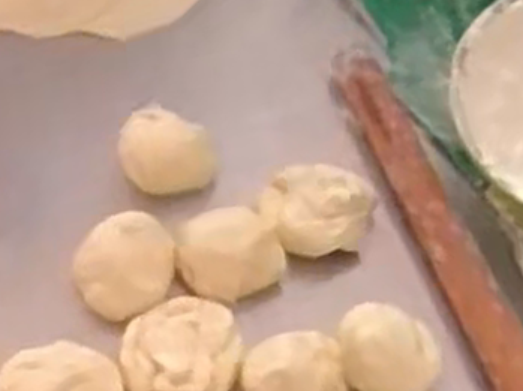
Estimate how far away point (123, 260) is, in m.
0.597
